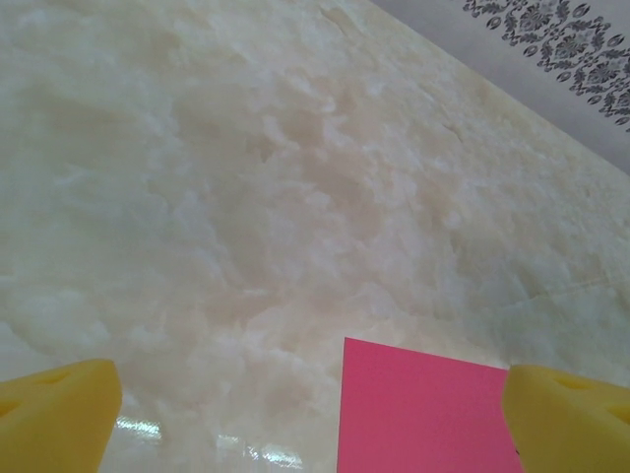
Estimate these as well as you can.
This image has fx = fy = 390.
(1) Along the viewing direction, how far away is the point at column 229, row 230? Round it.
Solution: It's about 24 centimetres away.
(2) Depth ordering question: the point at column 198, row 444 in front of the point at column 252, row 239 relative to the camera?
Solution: Yes.
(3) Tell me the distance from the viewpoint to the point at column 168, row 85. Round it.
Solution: Roughly 25 centimetres.
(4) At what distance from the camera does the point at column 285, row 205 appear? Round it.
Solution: Approximately 26 centimetres.
